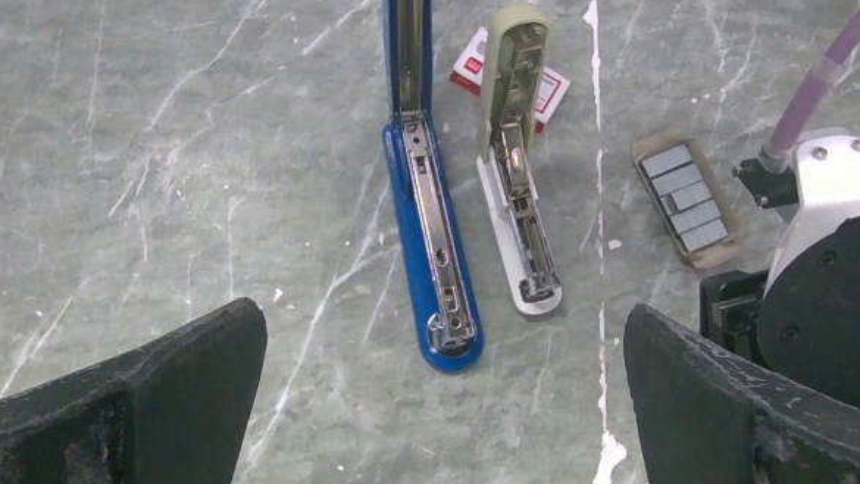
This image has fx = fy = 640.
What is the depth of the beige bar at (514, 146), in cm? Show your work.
Actual size ~ 17.3 cm
Endpoints: (507, 7), (524, 316)
Apparent size = sqrt((524 - 507)**2 + (316 - 7)**2) = 309 px
Distance from the camera = focal length * actual size / apparent size = 640 * 17.3 / 309 = 35.8 cm
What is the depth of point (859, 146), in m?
0.265
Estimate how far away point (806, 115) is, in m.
0.249
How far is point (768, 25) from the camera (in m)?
0.459
